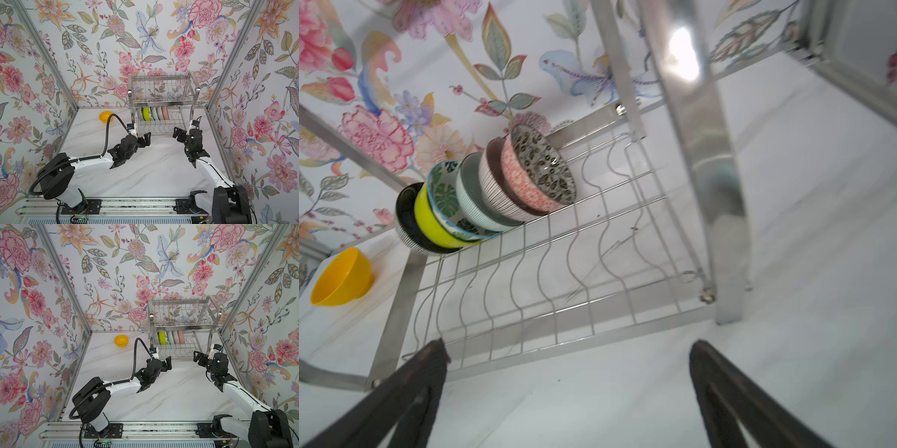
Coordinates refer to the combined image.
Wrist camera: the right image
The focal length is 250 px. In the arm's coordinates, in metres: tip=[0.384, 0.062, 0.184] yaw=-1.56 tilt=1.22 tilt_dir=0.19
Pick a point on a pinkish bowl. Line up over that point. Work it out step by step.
Pinkish bowl: pixel (525, 182)
Where the gripper would land: (650, 402)
Error right in the picture ≈ -0.072 m
Error up in the picture ≈ 0.183 m
Picture right, in the arm's axes = (cos(yaw), sin(yaw)) = (cos(-1.56), sin(-1.56)) = (0.011, -1.000)
Picture up, in the arm's axes = (-sin(yaw), cos(yaw)) = (1.000, 0.011)
Move = error right · picture right + error up · picture up = -0.072 · (0.011, -1.000) + 0.183 · (1.000, 0.011) = (0.182, 0.074) m
Target = tip + move = (0.384, 0.062) + (0.182, 0.074) = (0.566, 0.136) m
Distance to move = √(0.182² + 0.074²) = 0.196 m
Lined up to begin with (within 0.02 m)? 0.196 ≥ 0.02, so no
